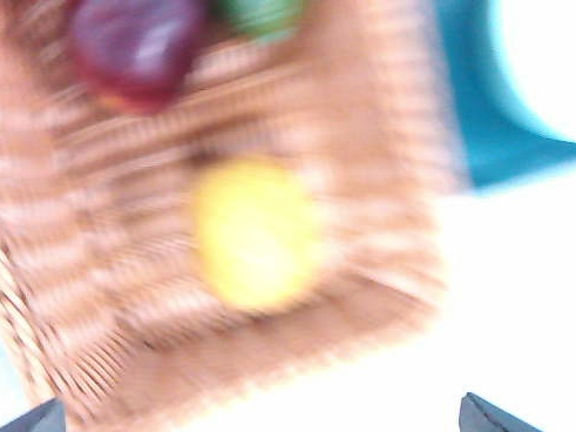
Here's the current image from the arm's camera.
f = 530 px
The remaining forward travel before the fingers are even with the golden fruit at column 257, row 234 is 115mm.
Laterally, the golden fruit at column 257, row 234 lies away from the gripper tips by 4mm left.
In my own camera frame, to point at the golden fruit at column 257, row 234 I have to go up.
